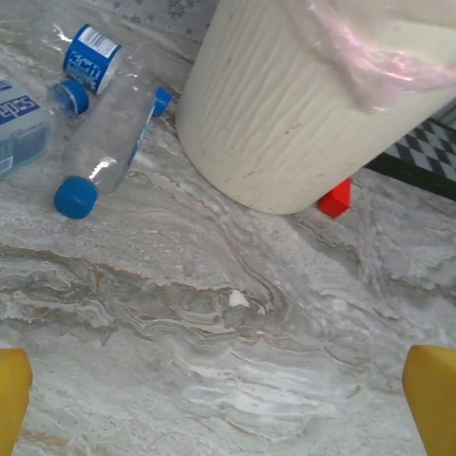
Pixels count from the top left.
Q: in the gripper's frame, how should the end effector translate to align with the thin liner at (395,47) in centimeters?
12.3 centimeters right, 7.4 centimeters up

how far left-right is the blue cap at (76,198) relative to the hand
(in centimeters)
10.8 centimeters left

How far does the hand need to go straight ahead to be even with the blue cap at (76,198) in centimeters?
20.3 centimeters

the depth at the thin liner at (395,47) in centimeters?
25.3 centimeters

